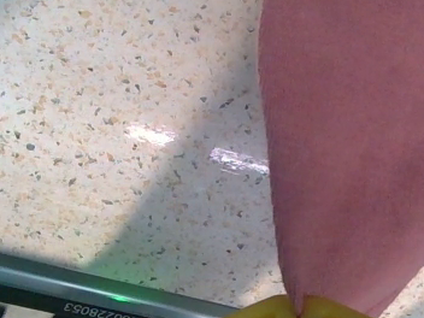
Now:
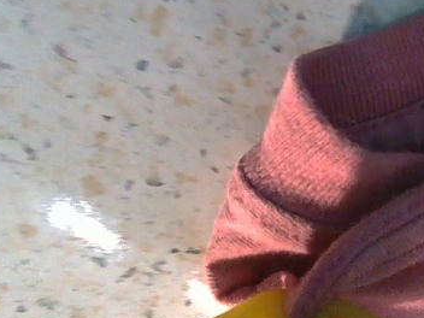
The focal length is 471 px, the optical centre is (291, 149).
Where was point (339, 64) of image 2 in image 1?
out of view
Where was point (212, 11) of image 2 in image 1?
out of view
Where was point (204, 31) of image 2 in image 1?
out of view
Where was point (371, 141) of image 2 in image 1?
out of view
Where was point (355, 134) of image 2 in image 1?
out of view
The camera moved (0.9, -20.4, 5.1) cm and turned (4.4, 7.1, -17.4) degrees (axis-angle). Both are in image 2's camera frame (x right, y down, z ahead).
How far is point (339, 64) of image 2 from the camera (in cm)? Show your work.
Same point in image 1: out of view, so can't triangulate
Depth ≈ 8.7 cm
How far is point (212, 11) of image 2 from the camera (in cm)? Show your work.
Same point in image 1: out of view, so can't triangulate
Depth ≈ 8.6 cm
